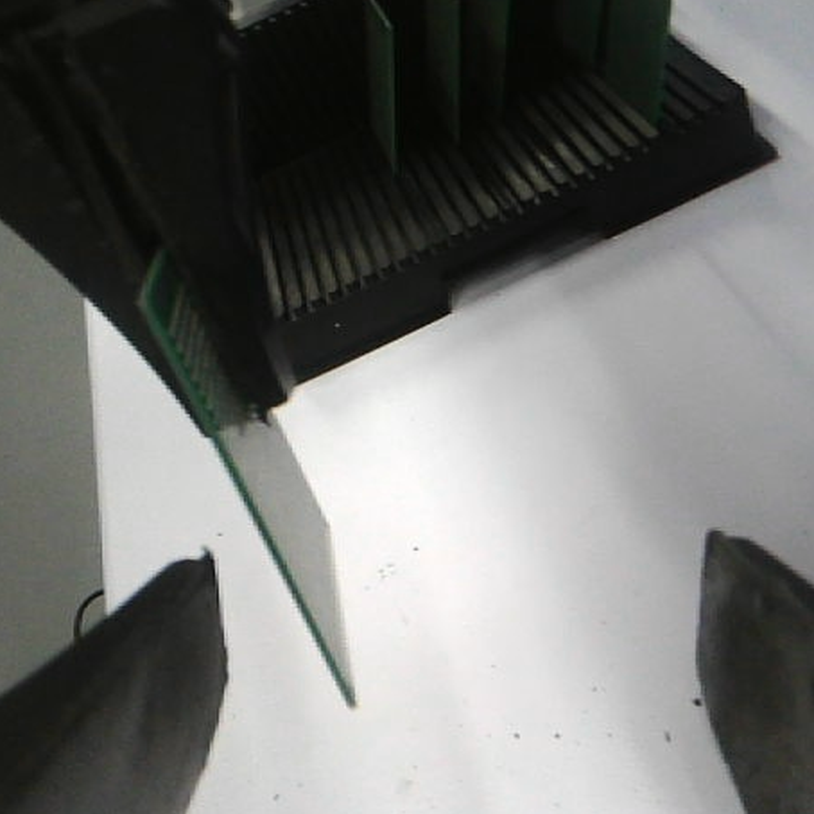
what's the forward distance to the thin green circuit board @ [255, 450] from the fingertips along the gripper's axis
I'd say 0.046 meters.
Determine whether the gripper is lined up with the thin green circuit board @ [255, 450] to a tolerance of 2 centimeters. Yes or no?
No.
